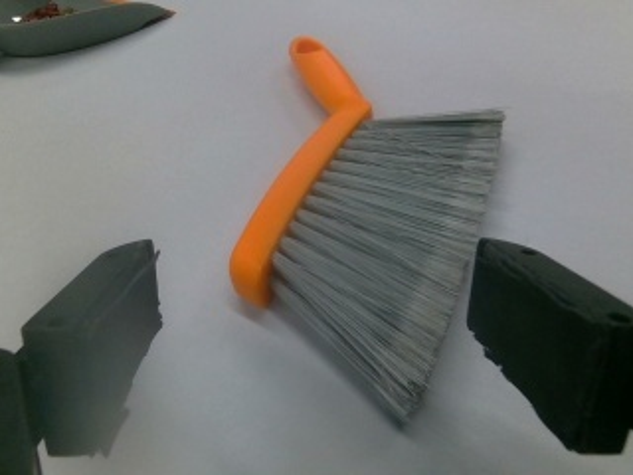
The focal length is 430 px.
Input: Which is more close to camera, point (319, 450) or point (34, 347)?
Output: point (34, 347)
Input: farther from camera: point (452, 129) or point (30, 143)?
Output: point (30, 143)
Input: From this vantage point, how far off is point (374, 382)? I need it in mm. A rough figure will do. Leave out the unit.
Output: 125
Input: What's the depth to point (188, 343)? I need it in mm. A rough figure will do. Leave out the unit.
Output: 145
